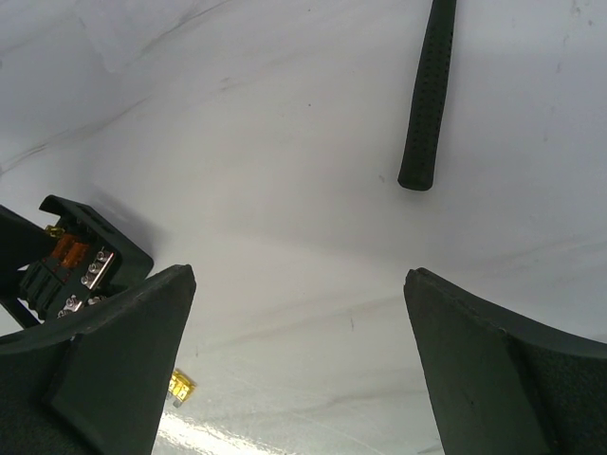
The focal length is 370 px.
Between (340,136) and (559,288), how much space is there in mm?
159

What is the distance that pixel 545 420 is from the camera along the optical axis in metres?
0.07

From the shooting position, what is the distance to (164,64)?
304 millimetres

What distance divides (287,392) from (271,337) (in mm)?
35

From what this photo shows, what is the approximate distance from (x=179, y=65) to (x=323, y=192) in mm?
165

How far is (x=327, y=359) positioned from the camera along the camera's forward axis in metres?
0.23

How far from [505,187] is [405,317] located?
0.10m

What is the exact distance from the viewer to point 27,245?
0.24m

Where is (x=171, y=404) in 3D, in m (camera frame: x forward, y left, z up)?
(0.255, 0.093, -0.120)

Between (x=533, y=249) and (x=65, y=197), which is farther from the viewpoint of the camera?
(x=65, y=197)

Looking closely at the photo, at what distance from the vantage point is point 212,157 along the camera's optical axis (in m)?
0.28

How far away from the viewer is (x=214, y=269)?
26.2cm

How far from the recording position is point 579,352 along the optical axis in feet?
0.22

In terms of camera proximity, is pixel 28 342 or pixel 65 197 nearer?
pixel 28 342

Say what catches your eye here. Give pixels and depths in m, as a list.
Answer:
- hammer handle (427, 95): 0.229 m

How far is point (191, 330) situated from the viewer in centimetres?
25.9

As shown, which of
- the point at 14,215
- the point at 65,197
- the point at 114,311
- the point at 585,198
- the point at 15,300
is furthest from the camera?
the point at 65,197

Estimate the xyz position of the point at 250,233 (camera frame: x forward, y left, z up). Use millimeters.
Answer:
(258, 38, -3)
